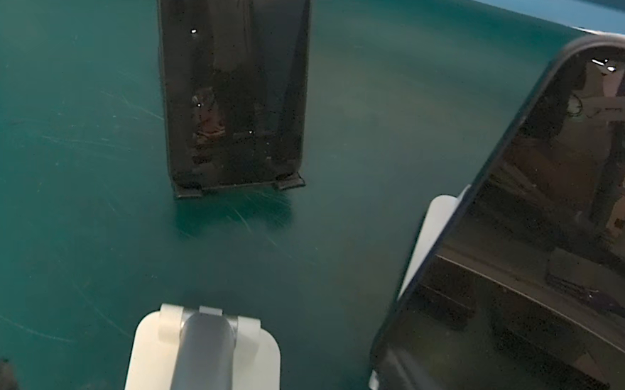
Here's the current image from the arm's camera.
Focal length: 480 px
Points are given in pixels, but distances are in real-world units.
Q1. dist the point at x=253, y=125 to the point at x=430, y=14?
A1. ~0.220m

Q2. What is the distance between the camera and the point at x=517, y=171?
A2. ~0.169m

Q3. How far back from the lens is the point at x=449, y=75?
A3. ~0.361m

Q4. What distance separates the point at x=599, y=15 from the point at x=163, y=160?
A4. ~0.353m

